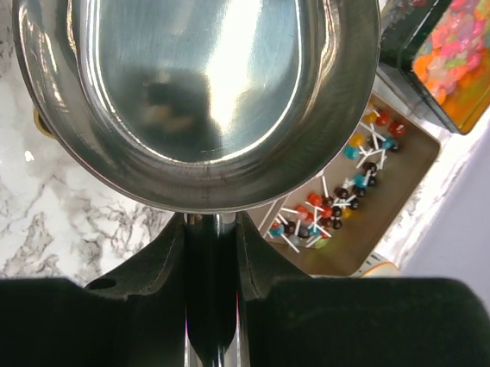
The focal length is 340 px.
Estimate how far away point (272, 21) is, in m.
0.14
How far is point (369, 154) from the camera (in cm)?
38.7
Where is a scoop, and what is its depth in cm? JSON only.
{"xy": [203, 86], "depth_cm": 13.3}
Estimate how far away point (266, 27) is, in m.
0.14
